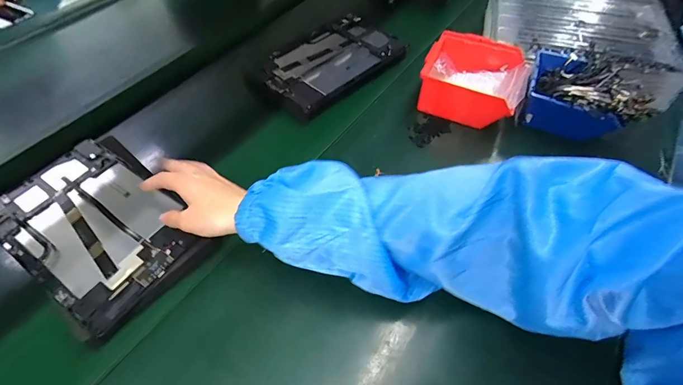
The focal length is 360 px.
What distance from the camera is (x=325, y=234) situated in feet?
1.019

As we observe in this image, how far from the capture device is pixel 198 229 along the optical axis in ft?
1.106

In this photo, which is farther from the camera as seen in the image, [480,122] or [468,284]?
[480,122]

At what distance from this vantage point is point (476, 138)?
51.0 cm

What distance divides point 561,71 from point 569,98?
7.3 centimetres

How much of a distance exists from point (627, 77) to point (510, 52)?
0.490ft

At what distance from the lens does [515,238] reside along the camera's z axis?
0.933ft

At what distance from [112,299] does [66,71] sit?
1.059m

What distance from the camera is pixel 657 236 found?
0.212 metres

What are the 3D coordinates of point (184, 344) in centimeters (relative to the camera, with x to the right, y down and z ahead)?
(-15.6, 15.1, 35.4)

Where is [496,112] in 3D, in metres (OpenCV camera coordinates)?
(0.204, -0.106, 0.469)

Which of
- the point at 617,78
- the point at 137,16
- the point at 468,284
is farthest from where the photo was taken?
the point at 137,16

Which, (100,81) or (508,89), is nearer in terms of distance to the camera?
(508,89)

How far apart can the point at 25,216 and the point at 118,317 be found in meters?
0.192

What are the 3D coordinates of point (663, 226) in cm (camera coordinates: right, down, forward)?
(18.8, 2.0, 20.8)

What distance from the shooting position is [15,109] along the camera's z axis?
1048 millimetres

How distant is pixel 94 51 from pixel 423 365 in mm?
1275

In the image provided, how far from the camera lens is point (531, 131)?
0.501 metres

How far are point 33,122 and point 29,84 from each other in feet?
0.389

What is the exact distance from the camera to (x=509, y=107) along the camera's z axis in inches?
18.53

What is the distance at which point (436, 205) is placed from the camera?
29.5cm

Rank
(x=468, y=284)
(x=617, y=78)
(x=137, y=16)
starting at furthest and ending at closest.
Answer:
(x=137, y=16) > (x=617, y=78) > (x=468, y=284)

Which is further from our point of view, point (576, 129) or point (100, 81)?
point (100, 81)
